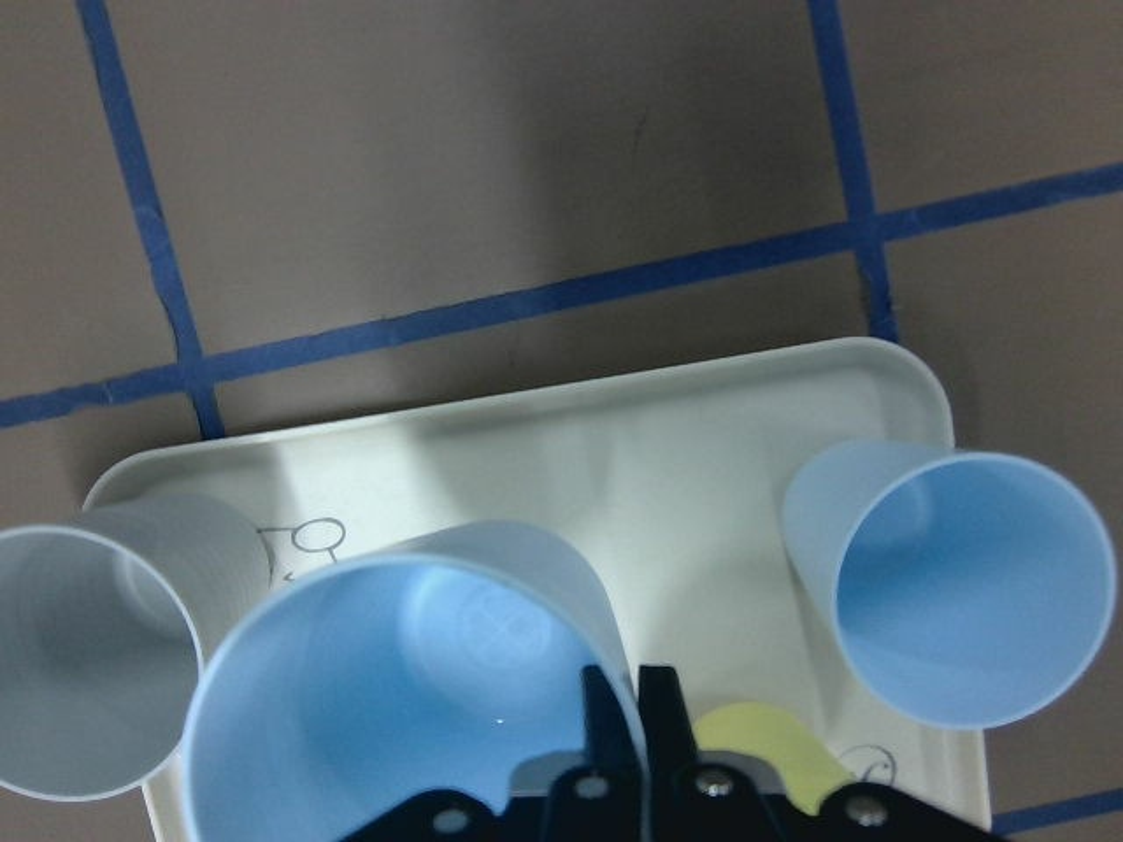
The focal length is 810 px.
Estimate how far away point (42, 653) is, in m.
0.247
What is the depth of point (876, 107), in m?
0.278
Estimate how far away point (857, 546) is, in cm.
29.4
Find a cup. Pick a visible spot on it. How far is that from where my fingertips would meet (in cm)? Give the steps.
Where the fingertips would meet: at (629, 716), depth ≈ 16.0 cm
Cup: at (123, 597), depth ≈ 28.9 cm
Forward = object depth - fingertip depth = 28.9 - 16.0 = 12.9 cm
Right of the fingertips ≈ -17.0 cm
Down from the fingertips ≈ 0.4 cm
Total distance = √(forward² + right² + down²) = √(12.9² + (-17.0)² + 0.4²) = 21.3 cm
